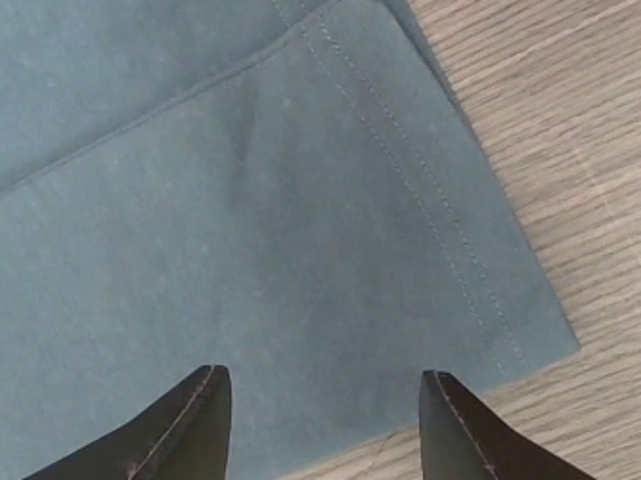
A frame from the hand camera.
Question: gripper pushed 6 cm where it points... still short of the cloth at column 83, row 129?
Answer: yes

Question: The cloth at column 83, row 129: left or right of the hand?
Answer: left

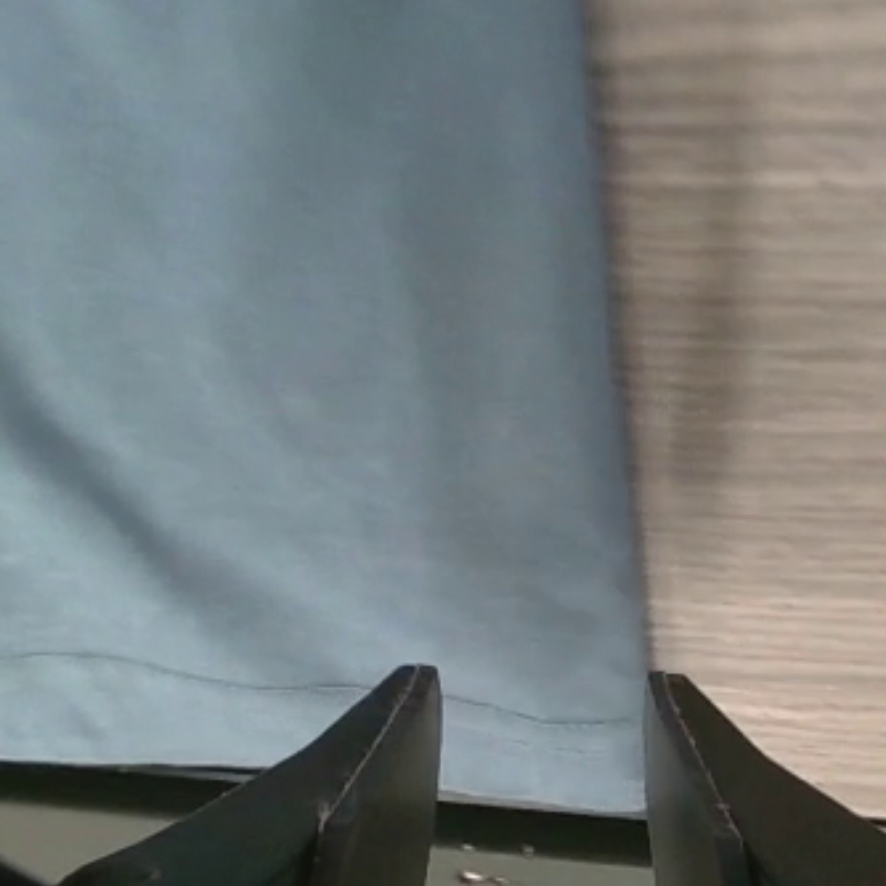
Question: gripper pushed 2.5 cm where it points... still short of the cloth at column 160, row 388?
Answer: yes

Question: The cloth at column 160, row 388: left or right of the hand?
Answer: left

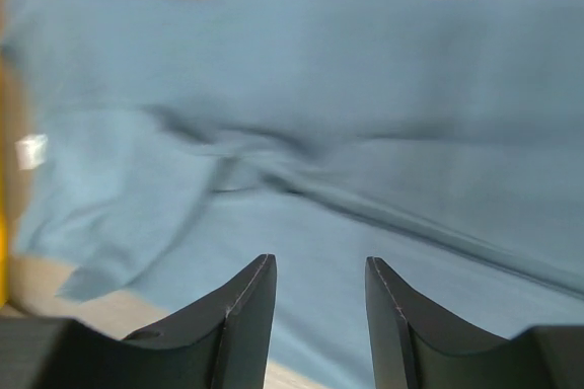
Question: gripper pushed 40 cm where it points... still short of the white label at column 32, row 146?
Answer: no

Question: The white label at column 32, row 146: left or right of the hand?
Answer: left

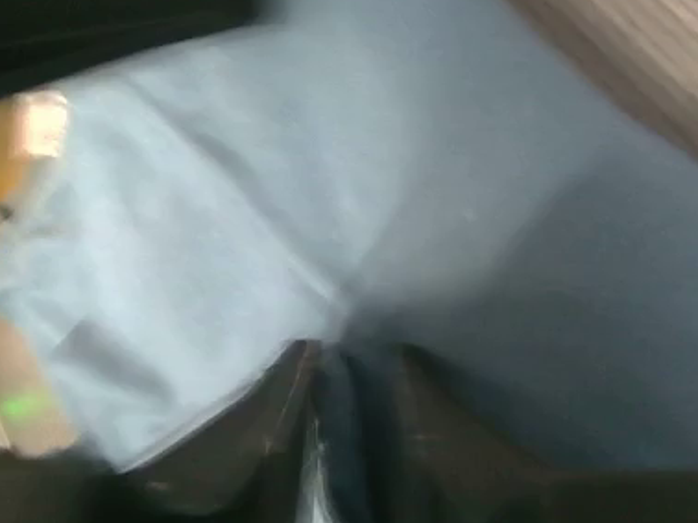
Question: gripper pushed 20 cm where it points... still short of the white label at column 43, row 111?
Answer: no

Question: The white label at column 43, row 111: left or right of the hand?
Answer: left

